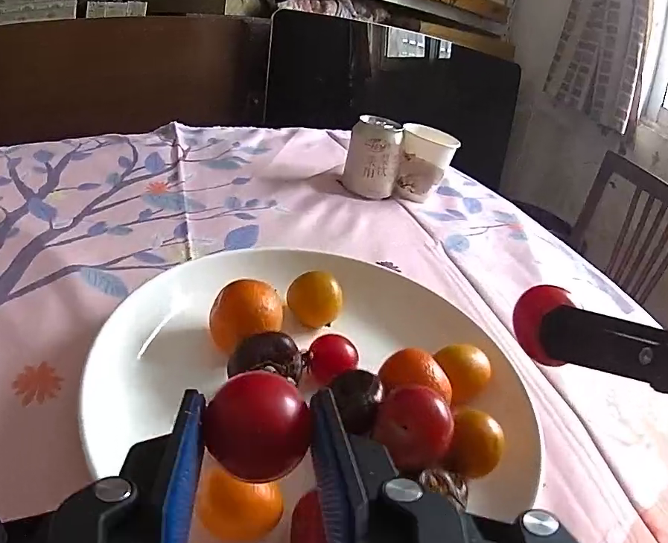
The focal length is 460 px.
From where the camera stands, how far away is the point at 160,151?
1.722 feet

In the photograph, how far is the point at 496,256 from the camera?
483 mm

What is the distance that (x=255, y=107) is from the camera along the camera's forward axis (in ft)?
3.942

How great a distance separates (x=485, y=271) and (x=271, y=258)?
236 mm

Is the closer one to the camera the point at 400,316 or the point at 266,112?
the point at 400,316

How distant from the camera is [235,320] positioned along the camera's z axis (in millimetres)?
250

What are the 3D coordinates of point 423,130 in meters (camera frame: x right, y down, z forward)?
(0.118, -0.178, 0.561)

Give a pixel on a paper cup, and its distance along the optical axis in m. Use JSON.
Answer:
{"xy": [427, 158], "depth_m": 0.539}

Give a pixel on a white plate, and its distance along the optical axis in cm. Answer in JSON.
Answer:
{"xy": [127, 367], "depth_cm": 22.4}

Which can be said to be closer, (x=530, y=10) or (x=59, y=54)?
(x=59, y=54)

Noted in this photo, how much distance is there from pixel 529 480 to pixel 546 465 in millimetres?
61

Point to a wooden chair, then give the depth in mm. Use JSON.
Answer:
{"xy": [649, 240], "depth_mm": 834}

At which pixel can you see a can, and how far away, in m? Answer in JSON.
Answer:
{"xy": [369, 156], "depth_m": 0.523}

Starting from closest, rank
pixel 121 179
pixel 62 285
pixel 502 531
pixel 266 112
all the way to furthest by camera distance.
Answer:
pixel 502 531 < pixel 62 285 < pixel 121 179 < pixel 266 112

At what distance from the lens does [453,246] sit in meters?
0.485

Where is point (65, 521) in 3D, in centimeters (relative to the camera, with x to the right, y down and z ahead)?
(-4.4, 4.3, 6.0)

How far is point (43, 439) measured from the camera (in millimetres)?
194

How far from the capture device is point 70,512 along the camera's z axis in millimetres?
63

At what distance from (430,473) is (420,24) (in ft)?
4.719

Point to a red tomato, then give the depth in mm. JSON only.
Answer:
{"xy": [258, 424], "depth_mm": 109}

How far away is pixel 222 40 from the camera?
107.6cm

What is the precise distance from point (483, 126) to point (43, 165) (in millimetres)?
1438
